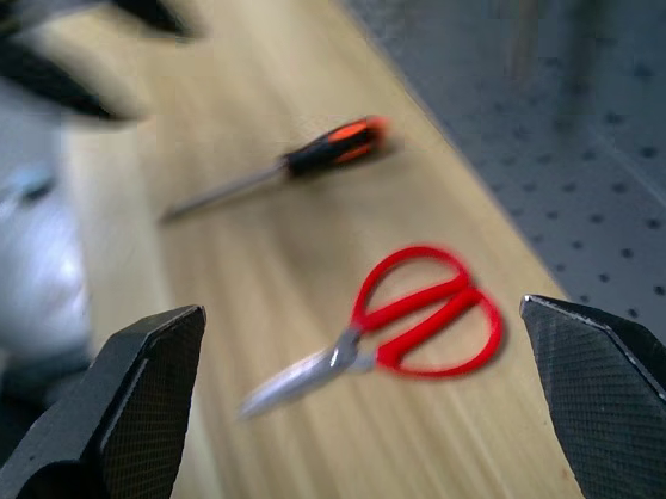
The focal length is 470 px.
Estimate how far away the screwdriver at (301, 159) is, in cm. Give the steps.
True size ≈ 18.1 cm
Edges: (165, 212), (386, 128)
Size in pixels = sqrt((386 - 165)^2 + (212 - 128)^2) = 236 px
Distance from the camera = focal length * true size / size in pixels = 470 * 18.1 / 236 = 36.0 cm
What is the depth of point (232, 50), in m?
0.449
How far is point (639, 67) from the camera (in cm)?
19.9
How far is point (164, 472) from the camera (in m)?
0.077
